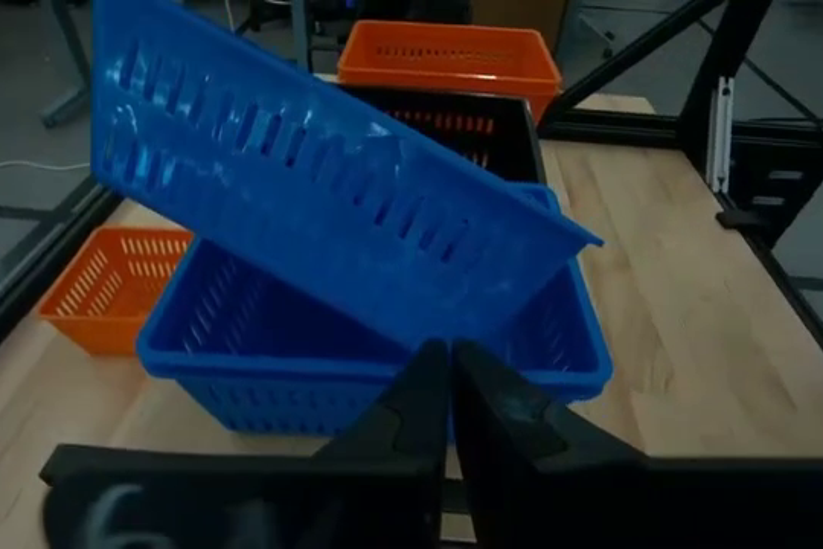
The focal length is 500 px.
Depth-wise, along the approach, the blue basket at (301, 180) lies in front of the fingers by 5 cm.
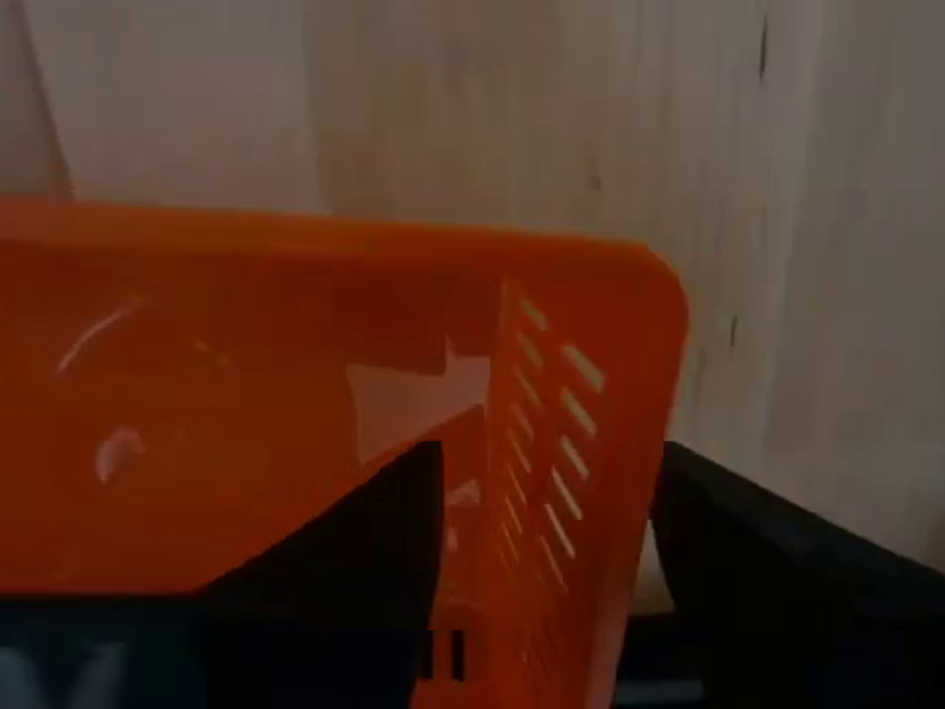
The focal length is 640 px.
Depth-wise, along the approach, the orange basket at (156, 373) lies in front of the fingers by 3 cm.
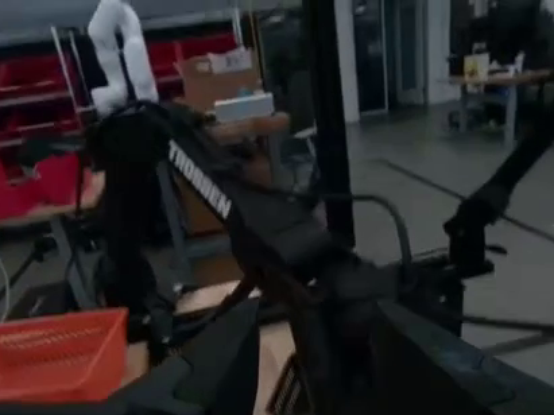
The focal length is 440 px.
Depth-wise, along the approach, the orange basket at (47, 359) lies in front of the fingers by 27 cm.
